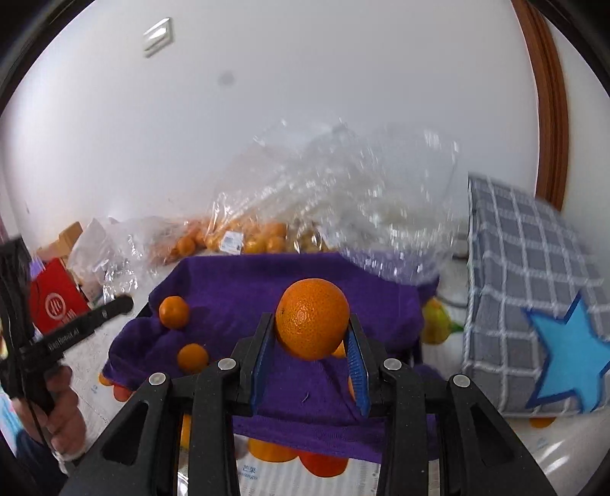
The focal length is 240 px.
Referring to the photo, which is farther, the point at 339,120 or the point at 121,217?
the point at 121,217

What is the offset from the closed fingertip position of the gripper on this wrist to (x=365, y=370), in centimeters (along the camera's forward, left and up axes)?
(-5.4, -1.9, -0.3)

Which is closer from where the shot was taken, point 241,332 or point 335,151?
point 241,332

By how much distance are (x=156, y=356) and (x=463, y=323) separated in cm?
35.7

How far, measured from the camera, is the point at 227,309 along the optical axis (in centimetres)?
28.1

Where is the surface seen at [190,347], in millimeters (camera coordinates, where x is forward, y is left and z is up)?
(202, 120, -88)

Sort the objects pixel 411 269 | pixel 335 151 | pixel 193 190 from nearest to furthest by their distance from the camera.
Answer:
pixel 411 269 → pixel 335 151 → pixel 193 190

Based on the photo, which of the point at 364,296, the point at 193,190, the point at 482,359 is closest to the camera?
the point at 482,359

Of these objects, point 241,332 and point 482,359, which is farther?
point 241,332

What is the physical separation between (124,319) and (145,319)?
10.6cm

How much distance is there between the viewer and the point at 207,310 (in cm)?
28.4

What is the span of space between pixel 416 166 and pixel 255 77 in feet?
1.102

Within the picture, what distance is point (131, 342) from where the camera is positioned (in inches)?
8.58

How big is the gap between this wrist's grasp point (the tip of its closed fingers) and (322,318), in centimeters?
3.2

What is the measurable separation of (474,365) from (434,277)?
97 millimetres

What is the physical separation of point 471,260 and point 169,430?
30.1 cm

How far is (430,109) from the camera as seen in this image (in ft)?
1.017

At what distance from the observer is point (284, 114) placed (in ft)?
1.192

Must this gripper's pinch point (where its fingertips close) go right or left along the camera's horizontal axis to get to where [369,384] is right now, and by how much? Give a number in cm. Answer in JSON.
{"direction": "right", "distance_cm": 1.9}

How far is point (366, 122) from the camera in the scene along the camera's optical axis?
1.148 feet

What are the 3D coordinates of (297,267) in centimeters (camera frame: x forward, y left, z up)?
(29.9, 1.6, -1.0)

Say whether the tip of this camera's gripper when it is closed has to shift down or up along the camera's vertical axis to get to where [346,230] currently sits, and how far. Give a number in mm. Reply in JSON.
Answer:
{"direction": "up", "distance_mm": 74}

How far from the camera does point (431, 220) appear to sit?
0.797 feet

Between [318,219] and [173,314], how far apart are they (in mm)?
233

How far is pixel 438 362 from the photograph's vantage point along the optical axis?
0.179 meters

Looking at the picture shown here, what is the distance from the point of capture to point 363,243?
27.9 cm

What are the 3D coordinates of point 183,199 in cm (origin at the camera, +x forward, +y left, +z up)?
(49.4, 30.5, 14.4)
